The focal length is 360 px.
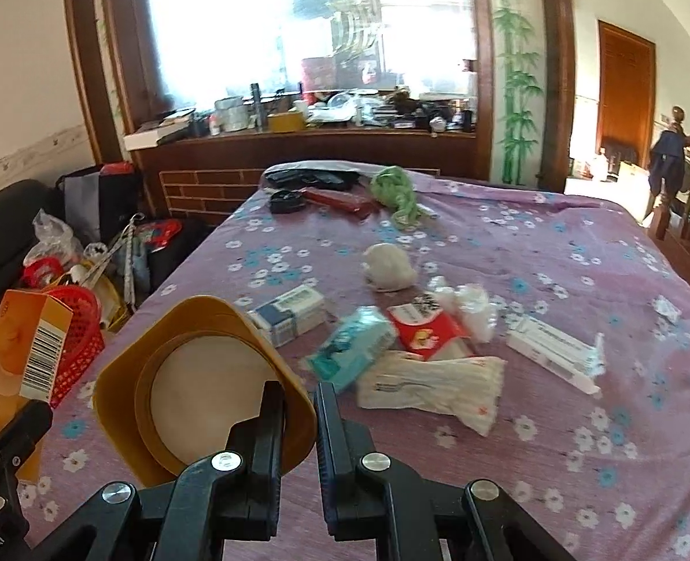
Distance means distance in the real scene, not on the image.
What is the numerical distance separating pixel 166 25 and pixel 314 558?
5.345 ft

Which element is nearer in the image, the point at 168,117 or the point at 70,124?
the point at 168,117

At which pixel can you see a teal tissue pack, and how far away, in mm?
(346,349), 293 mm

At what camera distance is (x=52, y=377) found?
5.32 inches

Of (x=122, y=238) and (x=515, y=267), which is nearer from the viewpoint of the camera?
(x=515, y=267)

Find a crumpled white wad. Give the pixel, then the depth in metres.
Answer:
(390, 268), 0.416 metres

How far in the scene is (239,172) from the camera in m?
1.063

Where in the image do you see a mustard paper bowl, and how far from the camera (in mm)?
(196, 387), 116 mm

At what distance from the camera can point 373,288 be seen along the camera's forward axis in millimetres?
434

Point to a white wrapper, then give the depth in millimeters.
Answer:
(433,389), 274 millimeters

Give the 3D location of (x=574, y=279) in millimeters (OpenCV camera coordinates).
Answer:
(351, -6, 457)

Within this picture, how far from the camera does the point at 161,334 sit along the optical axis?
0.114m

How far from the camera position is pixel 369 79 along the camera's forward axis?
991 mm

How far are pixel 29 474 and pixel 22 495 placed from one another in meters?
0.165

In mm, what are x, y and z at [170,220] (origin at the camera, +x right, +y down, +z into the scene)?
(-608, -221, 1137)

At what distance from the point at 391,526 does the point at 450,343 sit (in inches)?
11.06

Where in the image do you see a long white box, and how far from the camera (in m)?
[554, 355], 0.319 m

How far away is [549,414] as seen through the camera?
27.6 cm

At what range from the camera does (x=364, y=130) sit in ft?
3.002

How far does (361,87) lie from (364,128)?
0.210m

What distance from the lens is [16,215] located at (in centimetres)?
85.0

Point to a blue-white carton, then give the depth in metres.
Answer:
(294,311), 0.354 metres
